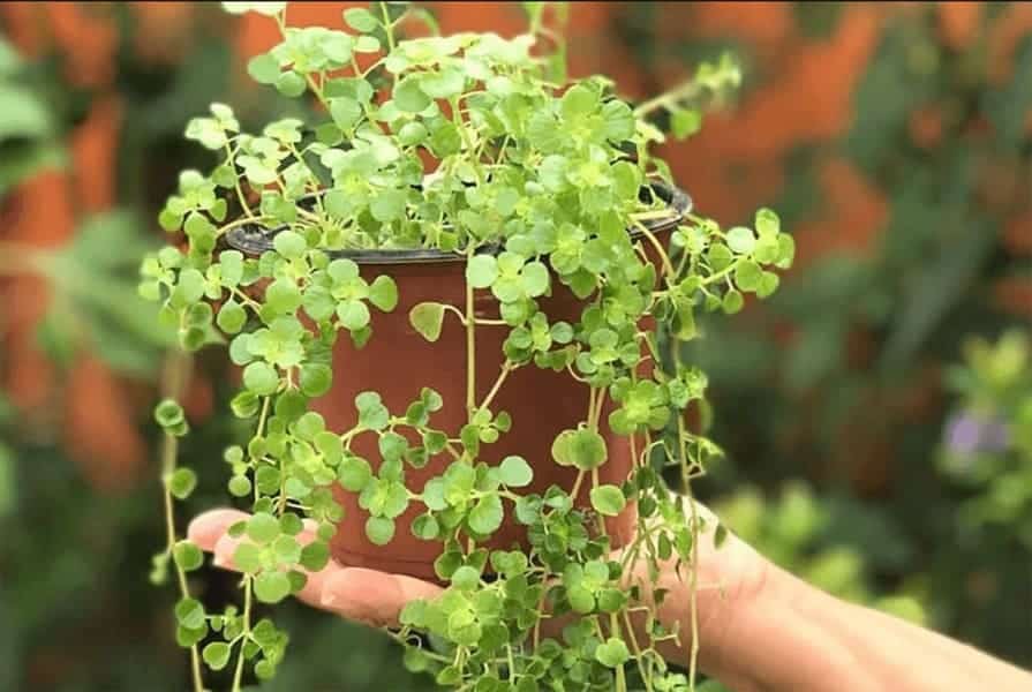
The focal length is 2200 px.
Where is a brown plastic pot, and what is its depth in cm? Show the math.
Location: (446, 375)
Opposite edges: (398, 572), (657, 185)
Span in the image = √((657 - 398)² + (572 - 185)²) = 466 px
Physical span ≈ 14.0 cm
Depth = focal length × physical span / span in the image = 2200 × 14.0 / 466 = 66.1 cm
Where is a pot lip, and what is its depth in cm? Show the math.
Location: (431, 256)
Opposite edges: (231, 246), (691, 208)
Span in the image = √((691 - 231)² + (246 - 208)²) = 462 px
Physical span ≈ 14.0 cm
Depth = focal length × physical span / span in the image = 2200 × 14.0 / 462 = 66.7 cm
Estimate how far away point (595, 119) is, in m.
0.62
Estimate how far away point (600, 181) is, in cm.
61.5
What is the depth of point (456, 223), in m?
0.65
